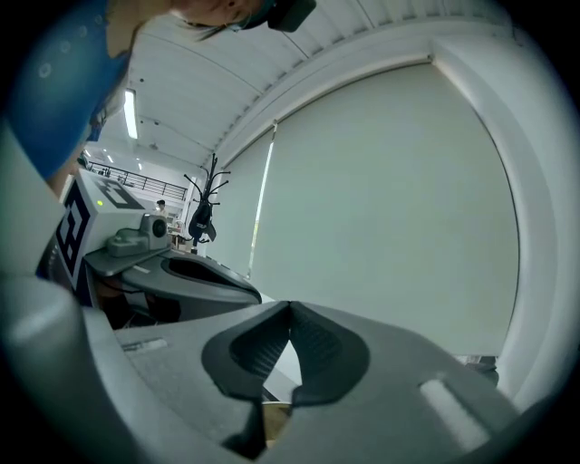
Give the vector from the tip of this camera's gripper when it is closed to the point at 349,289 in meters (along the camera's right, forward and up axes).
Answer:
(0.311, 0.568, -0.259)

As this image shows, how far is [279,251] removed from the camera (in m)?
1.067

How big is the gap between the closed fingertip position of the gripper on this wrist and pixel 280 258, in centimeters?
95.9

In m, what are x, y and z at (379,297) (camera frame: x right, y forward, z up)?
(0.425, 0.569, -0.324)

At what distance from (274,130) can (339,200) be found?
1441mm

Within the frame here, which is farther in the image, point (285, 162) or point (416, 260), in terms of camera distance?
point (285, 162)

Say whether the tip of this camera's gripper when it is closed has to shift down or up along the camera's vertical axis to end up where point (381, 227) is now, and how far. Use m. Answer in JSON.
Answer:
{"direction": "up", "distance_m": 0.073}

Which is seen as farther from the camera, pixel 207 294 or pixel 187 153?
pixel 187 153

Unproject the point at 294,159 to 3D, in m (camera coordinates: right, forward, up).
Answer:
(0.020, 1.150, 0.649)

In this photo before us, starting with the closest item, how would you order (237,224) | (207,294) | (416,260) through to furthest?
(207,294) < (416,260) < (237,224)

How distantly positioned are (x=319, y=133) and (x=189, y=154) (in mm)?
3280

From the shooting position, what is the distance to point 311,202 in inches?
37.44

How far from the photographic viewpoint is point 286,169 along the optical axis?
1199 mm

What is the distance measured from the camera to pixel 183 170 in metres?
2.818

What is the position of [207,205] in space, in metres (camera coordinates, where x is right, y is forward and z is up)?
(-0.677, 0.980, 0.212)

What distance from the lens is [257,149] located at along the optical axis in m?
1.703

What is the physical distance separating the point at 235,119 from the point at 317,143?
184.4cm

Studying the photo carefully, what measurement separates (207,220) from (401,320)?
140.6 cm

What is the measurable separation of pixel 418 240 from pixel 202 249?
317.0 cm

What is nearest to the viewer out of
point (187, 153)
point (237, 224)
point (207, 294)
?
point (207, 294)

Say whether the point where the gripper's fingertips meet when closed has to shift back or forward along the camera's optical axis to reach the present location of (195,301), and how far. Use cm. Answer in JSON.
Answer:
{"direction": "back", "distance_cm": 3.0}

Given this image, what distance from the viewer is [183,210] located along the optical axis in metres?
5.954

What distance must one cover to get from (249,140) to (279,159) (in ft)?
3.440

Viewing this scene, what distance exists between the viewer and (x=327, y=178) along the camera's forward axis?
892mm

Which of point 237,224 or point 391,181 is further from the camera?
point 237,224

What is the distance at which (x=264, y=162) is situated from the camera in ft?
4.951

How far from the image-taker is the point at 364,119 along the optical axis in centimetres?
75.4
